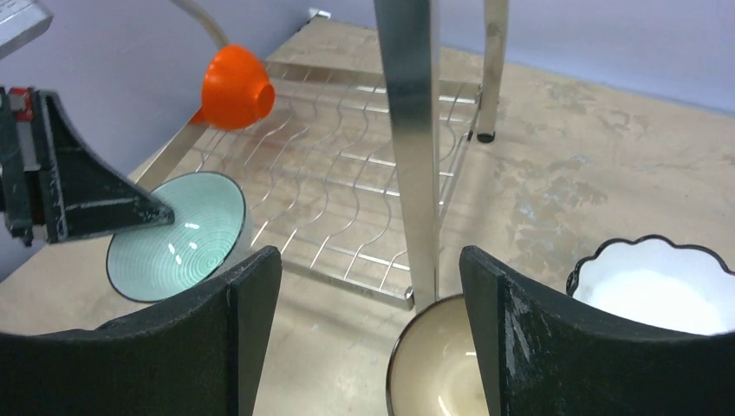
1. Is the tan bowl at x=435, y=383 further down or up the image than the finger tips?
Down.
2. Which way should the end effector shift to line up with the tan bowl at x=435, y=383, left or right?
Right.
